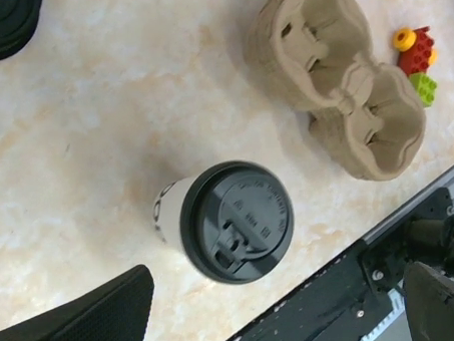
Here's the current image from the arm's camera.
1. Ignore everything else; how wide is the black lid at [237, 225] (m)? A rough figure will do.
0.08 m
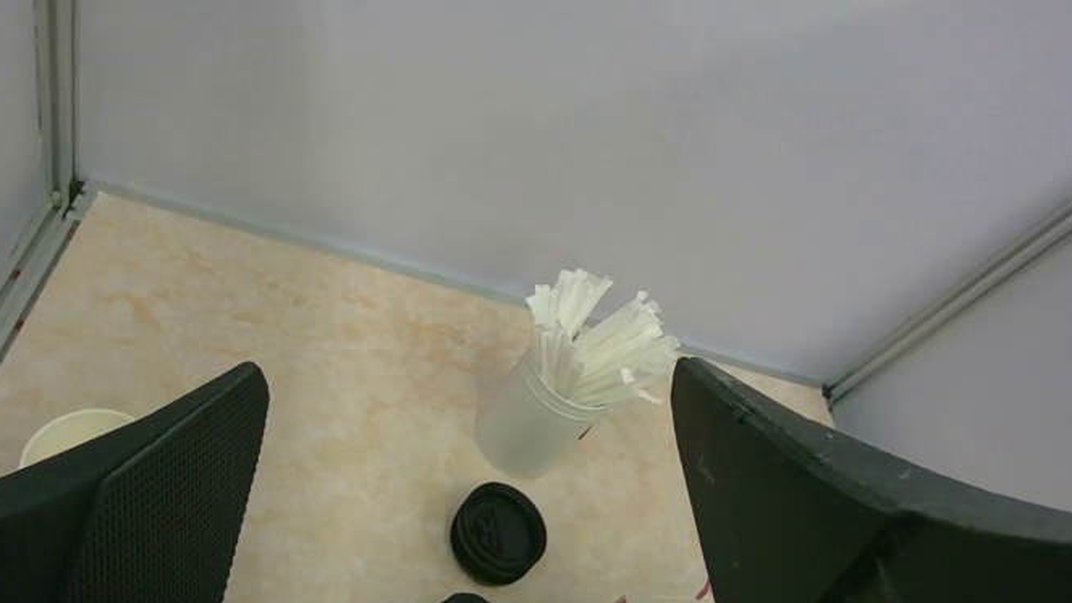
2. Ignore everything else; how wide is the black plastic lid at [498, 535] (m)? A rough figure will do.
0.10 m
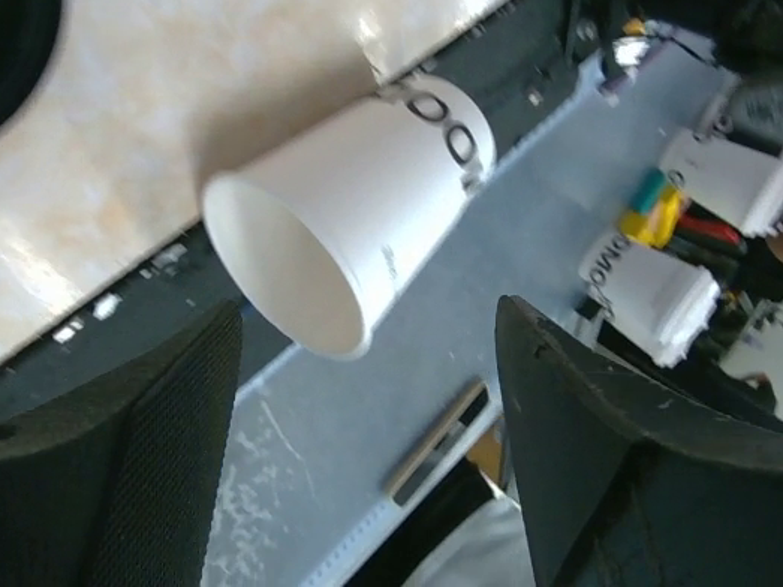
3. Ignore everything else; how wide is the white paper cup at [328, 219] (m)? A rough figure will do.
0.07 m
